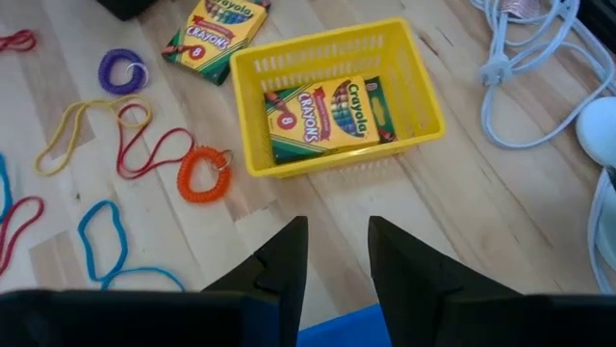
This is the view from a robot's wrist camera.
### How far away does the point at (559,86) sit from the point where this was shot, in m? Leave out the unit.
0.299

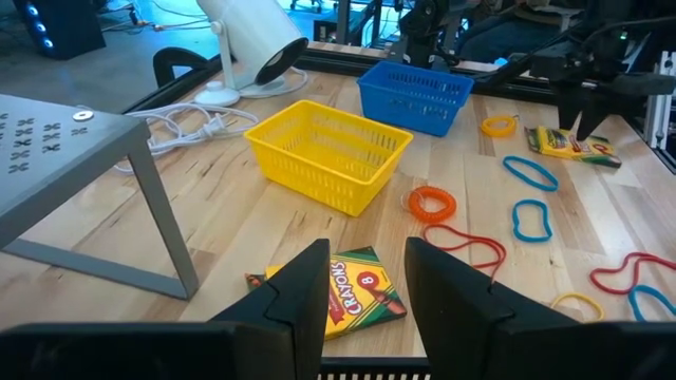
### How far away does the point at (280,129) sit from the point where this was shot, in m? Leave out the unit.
0.412

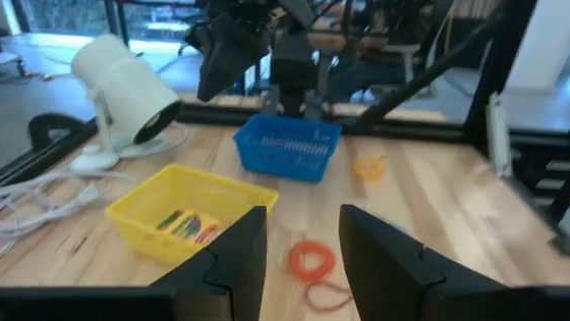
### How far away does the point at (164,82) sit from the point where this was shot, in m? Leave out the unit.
0.528

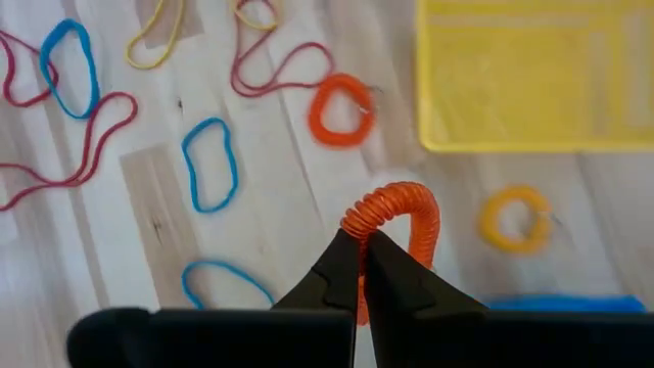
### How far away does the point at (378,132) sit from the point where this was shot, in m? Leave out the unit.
0.252

